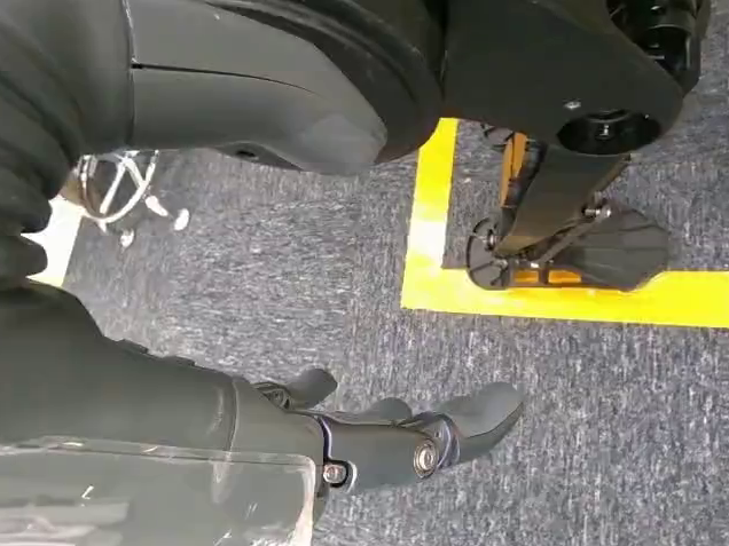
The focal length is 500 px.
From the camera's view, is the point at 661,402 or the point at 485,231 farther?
the point at 485,231

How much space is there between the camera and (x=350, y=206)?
785 millimetres

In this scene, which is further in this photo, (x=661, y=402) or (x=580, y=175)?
(x=661, y=402)

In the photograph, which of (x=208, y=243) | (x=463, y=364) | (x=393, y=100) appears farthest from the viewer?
(x=208, y=243)

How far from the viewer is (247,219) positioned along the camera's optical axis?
0.930 meters

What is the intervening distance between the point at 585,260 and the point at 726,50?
0.267 metres

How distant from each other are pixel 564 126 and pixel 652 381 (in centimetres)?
36.6

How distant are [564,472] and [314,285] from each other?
0.448 meters

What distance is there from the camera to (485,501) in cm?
56.8

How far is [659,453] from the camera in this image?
0.475 metres

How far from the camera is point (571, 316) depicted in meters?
0.552

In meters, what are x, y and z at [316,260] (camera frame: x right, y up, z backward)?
(-0.076, 0.020, -0.807)

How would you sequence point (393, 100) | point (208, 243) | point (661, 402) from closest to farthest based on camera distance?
point (393, 100)
point (661, 402)
point (208, 243)

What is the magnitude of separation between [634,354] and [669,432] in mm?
82

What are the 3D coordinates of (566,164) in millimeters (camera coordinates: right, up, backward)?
(117, 63, -280)

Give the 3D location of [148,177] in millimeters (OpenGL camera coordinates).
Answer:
(-485, 214, -1136)

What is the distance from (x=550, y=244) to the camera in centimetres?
46.2

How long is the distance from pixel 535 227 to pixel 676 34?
0.212 metres

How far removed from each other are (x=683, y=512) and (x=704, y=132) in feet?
1.267

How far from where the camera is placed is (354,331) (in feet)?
2.406

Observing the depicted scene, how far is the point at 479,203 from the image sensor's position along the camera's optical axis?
2.133ft

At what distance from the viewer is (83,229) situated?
1.316m

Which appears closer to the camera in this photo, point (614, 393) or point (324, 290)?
point (614, 393)
